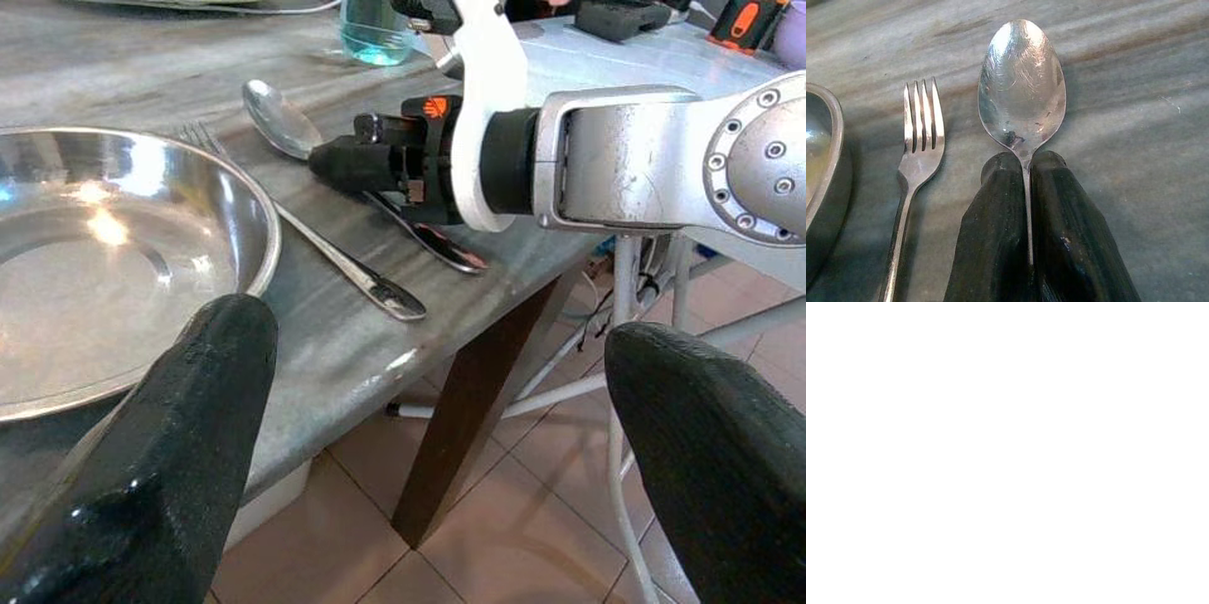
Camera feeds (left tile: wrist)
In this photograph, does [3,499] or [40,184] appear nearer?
[3,499]

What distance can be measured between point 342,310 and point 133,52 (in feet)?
0.953

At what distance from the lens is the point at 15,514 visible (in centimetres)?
13.9

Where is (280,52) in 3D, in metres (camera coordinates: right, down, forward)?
(-0.104, -0.205, 0.416)

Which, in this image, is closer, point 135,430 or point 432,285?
point 135,430

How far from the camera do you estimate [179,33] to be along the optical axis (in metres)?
0.404

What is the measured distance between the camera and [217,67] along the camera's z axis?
37.2cm

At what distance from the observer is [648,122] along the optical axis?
18.1cm

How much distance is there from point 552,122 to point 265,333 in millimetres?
151

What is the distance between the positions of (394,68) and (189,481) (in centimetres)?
44.8

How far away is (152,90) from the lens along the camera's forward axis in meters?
0.329

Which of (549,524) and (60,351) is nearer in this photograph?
(60,351)

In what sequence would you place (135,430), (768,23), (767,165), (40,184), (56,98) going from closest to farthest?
1. (135,430)
2. (767,165)
3. (40,184)
4. (56,98)
5. (768,23)

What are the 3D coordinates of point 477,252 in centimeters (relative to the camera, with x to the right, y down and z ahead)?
(3.6, -2.6, 26.4)

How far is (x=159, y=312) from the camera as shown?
0.201 m

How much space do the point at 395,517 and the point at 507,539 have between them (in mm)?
190

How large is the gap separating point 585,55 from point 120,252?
514mm

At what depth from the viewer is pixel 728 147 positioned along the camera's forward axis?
17.3 cm

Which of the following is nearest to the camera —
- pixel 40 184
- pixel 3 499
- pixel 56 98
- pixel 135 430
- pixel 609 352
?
pixel 135 430

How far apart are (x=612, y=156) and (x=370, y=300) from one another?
11.1 cm

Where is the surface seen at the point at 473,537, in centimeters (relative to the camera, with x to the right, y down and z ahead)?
(10.6, 38.4, 83.2)

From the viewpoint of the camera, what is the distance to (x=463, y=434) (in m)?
0.612

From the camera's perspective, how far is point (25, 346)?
0.181m
